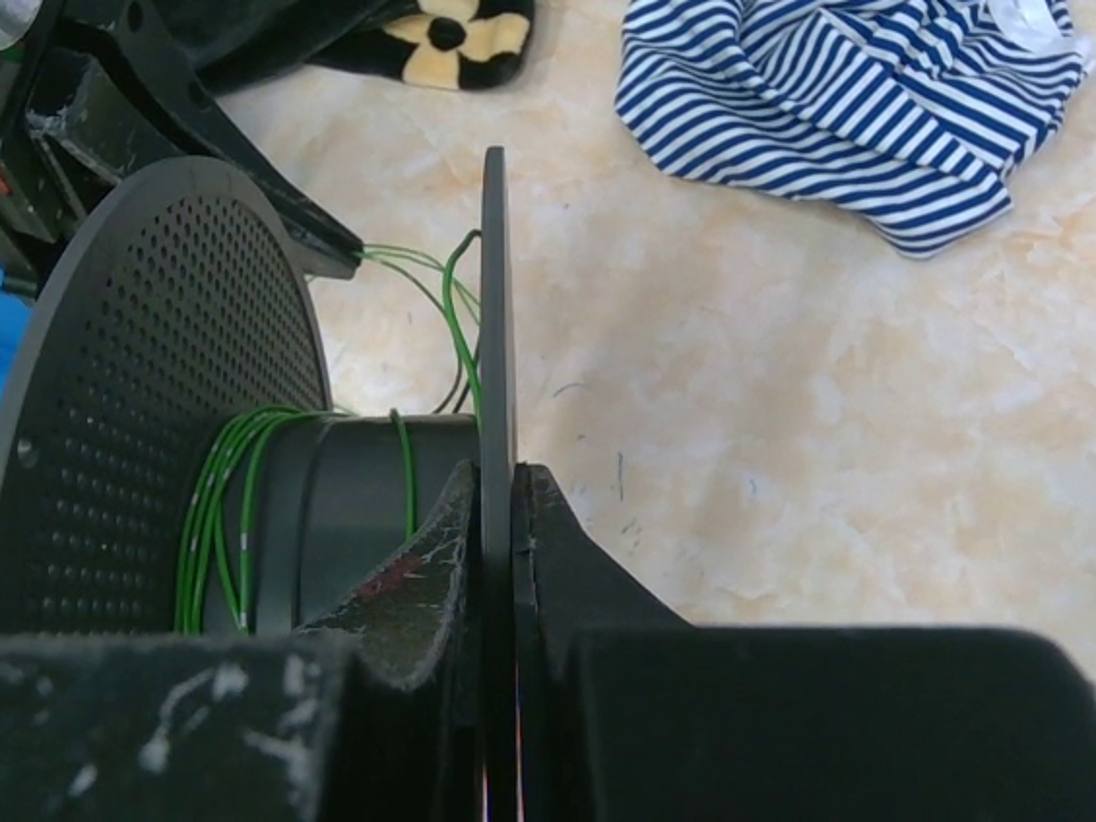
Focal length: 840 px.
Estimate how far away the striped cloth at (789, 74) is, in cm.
41.5
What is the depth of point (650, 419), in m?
0.44
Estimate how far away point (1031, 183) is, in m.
0.43
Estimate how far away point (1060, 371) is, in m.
0.40
